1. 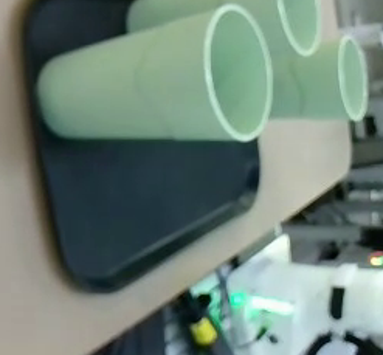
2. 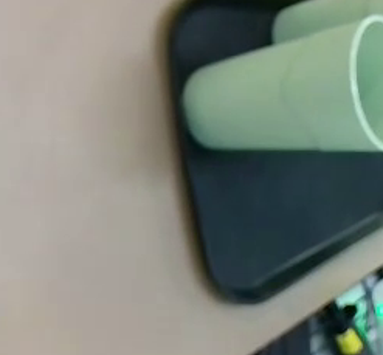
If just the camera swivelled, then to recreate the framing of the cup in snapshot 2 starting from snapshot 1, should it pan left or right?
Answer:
left
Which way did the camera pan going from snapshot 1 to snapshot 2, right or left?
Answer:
left
